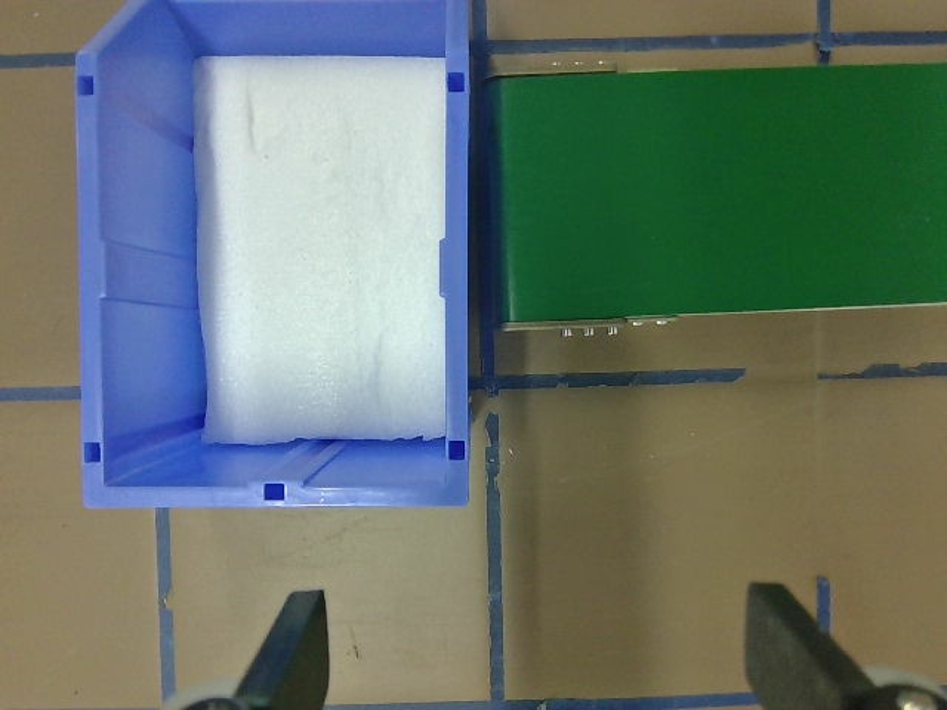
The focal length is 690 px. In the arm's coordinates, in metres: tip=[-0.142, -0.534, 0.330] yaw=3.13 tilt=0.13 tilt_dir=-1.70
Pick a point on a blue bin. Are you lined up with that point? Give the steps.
Blue bin: at (145, 457)
Where the gripper would land: (492, 442)
Offset right in the image ≈ -0.204 m
Offset up in the image ≈ 0.007 m (as if seen from straight overhead; perspective puts the point's pixel below the landing spot)
Image right, in the arm's axes = (cos(yaw), sin(yaw)) = (cos(3.13), sin(3.13)) = (-1.000, 0.012)
Image up, in the arm's axes = (-sin(yaw), cos(yaw)) = (-0.012, -1.000)
Move = offset right × image right + offset up × image up = -0.204 × (-1.000, 0.012) + 0.007 × (-0.012, -1.000) = (0.204, -0.009) m
Goal = tip + move = (-0.142, -0.534) + (0.204, -0.009) = (0.062, -0.543) m
Length of the move = √(0.204² + (-0.009)²) = 0.204 m
Lined up (within 0.02 m)? 0.204 ≥ 0.02, so no
